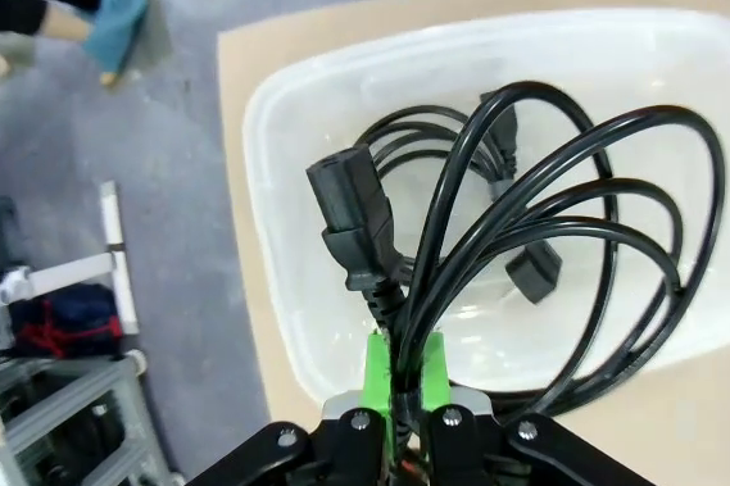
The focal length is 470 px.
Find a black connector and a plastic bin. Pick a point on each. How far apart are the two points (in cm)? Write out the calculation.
Black connector: pixel (533, 271), depth: about 31.7 cm
Plastic bin: pixel (619, 59), depth: about 29.4 cm
Offset across the image: about 16.6 cm
Depth offset = 31.7 - 29.4 = 2.3 cm
Straight-line distance = sqrt(offset across the image^2 + depth offset^2) = sqrt(16.6^2 + 2.3^2) = 16.8 cm
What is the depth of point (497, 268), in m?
0.36
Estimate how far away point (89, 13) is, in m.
1.09
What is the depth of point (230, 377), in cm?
136.1
